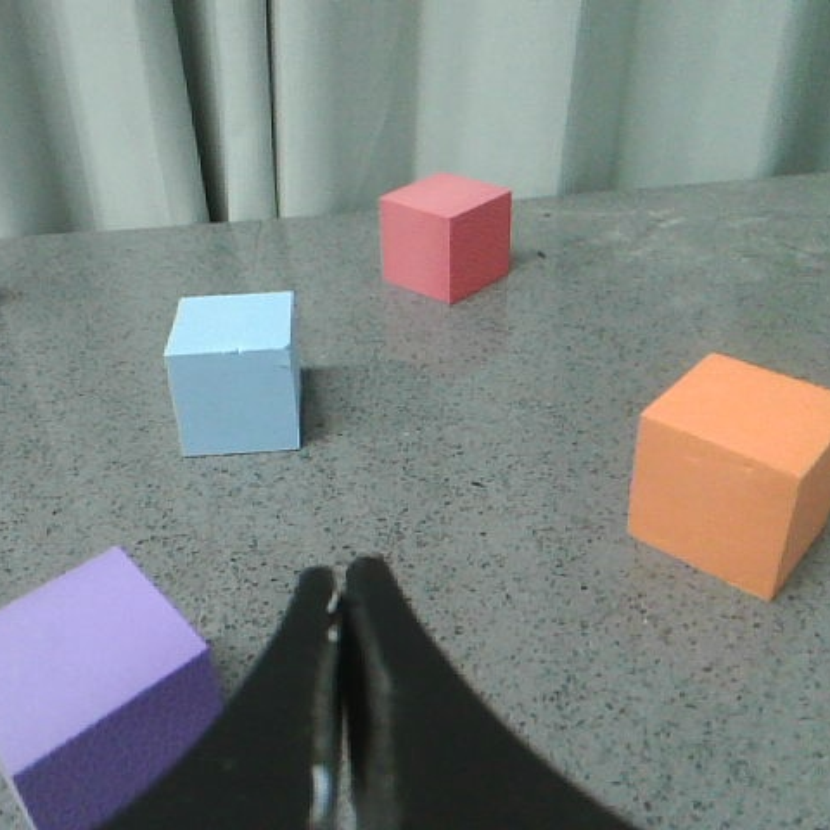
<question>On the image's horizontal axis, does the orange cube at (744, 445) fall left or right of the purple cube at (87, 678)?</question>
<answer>right</answer>
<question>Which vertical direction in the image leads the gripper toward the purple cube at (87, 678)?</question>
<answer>down</answer>
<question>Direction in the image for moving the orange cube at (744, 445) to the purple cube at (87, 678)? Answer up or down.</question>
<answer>down</answer>
